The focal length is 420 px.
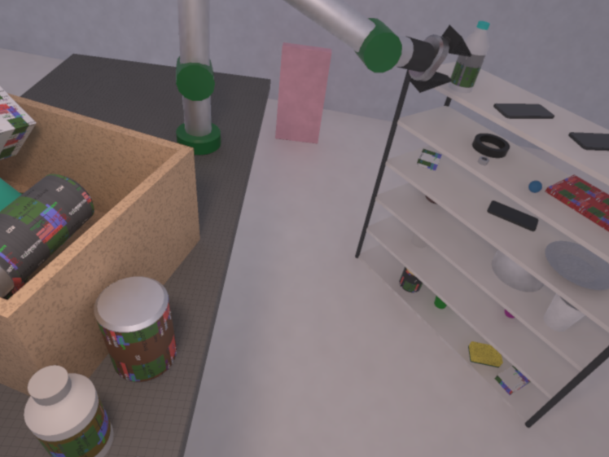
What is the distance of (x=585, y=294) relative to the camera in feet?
3.542

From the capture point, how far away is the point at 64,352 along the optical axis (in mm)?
434

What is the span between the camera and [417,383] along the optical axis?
1.369 m

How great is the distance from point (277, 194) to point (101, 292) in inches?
62.39

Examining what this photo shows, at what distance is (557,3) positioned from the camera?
217.0 centimetres

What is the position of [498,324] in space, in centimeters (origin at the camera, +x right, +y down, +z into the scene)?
(63.6, 31.5, 137.3)

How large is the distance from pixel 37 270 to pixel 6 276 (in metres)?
0.186

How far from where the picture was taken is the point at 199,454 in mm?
1138

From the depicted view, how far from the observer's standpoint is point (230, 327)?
1.445 meters

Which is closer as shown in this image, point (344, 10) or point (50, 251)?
point (50, 251)

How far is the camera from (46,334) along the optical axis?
1.310 feet

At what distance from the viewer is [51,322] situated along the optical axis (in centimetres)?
40.2

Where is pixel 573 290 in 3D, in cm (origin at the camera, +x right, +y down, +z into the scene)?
(69.7, 16.0, 108.6)

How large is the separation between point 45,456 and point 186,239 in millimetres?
310

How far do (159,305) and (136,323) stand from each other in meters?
0.030

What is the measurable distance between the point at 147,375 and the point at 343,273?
1257 millimetres

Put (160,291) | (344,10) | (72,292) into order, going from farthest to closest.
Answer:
1. (344,10)
2. (160,291)
3. (72,292)

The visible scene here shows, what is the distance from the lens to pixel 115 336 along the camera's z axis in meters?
0.429

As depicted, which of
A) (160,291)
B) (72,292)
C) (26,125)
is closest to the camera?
(72,292)

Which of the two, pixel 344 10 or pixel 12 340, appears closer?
pixel 12 340

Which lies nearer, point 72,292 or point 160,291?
point 72,292

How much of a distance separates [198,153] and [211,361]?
2.505 feet

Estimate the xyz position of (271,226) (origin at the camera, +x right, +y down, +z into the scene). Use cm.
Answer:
(-14.6, -1.1, 185.5)
